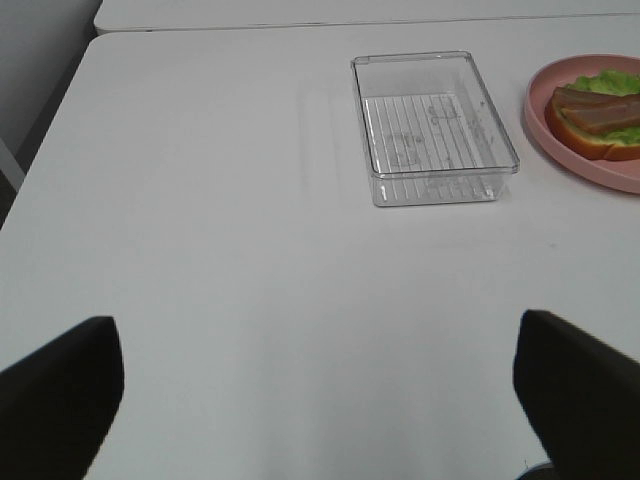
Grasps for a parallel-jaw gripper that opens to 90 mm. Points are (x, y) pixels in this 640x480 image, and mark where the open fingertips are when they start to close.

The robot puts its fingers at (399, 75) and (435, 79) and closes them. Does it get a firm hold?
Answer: No

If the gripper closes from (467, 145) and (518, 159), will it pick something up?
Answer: Yes

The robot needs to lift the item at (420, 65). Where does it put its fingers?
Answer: [[457, 127], [505, 122]]

